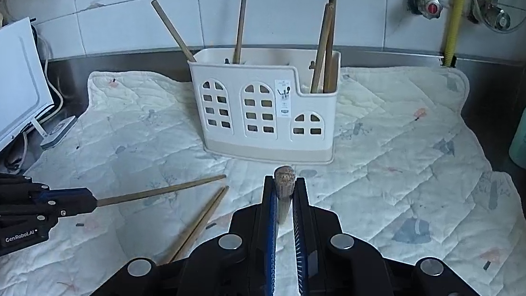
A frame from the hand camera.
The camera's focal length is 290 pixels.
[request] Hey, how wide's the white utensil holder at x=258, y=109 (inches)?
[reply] around 7.3 inches
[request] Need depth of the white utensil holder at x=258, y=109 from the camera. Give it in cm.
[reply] around 36.9 centimeters
